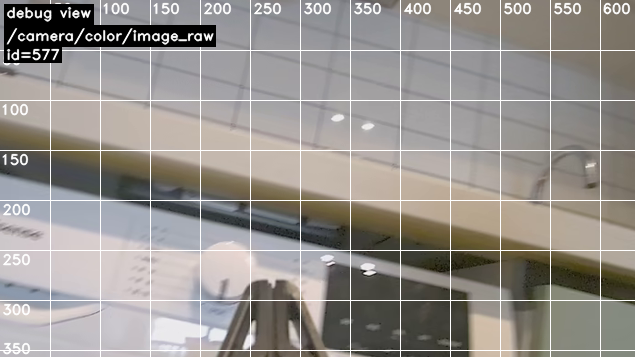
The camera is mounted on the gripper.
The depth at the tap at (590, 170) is 97.4cm.
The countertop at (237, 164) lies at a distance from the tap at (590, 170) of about 86.2cm.
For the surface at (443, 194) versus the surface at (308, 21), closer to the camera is the surface at (443, 194).
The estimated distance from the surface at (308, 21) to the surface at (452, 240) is 67.3cm.
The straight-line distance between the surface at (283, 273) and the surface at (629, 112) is 100.4cm.
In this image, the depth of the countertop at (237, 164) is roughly 38.0cm.
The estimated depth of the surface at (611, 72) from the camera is 104.0cm.
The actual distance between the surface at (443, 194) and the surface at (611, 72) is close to 84.4cm.
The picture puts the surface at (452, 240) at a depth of 42.4cm.
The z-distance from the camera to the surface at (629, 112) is 106.0cm.
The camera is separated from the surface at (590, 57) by 102.1cm.
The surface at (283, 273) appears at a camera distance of 39.1cm.
